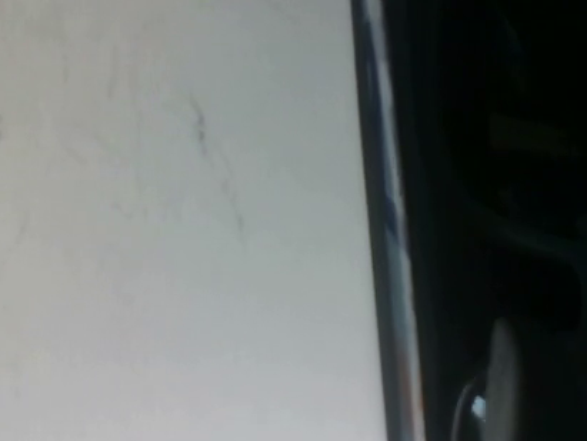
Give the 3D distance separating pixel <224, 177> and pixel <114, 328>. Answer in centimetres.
Estimated: 4.2cm.
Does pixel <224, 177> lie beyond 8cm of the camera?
Yep
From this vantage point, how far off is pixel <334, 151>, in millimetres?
182mm, roughly.
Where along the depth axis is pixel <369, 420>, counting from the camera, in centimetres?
19.6cm from the camera.
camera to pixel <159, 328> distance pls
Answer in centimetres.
About 19.0cm from the camera.
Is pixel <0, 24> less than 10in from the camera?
Yep
